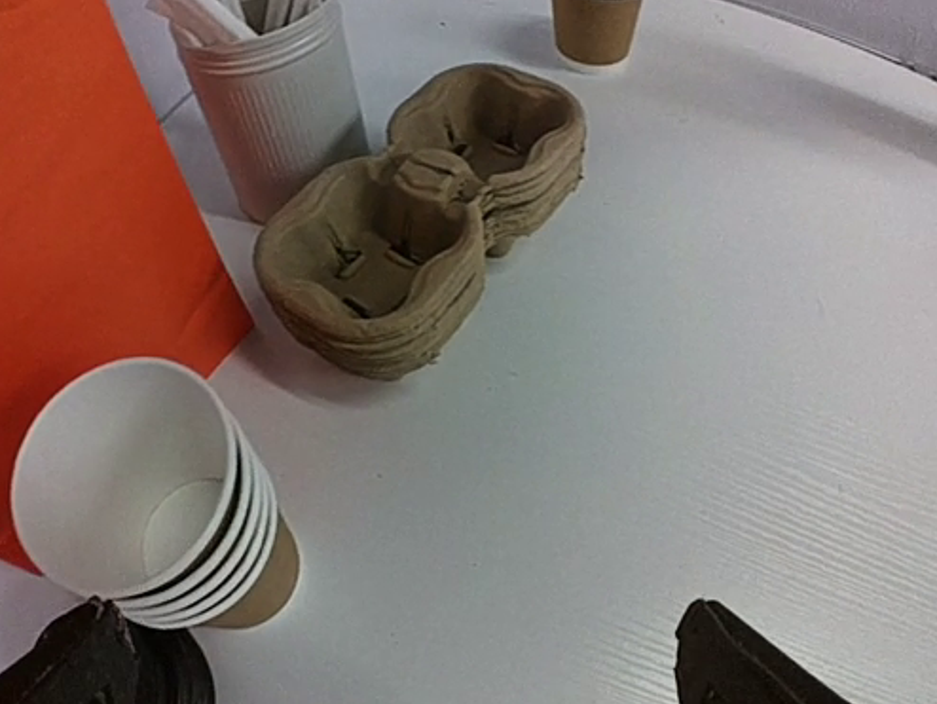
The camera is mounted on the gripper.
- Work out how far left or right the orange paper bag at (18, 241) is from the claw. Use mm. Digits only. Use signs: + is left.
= 159
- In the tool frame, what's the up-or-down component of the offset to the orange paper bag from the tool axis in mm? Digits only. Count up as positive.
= 17
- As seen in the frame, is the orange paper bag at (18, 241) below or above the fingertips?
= above
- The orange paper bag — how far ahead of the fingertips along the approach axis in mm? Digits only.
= 156
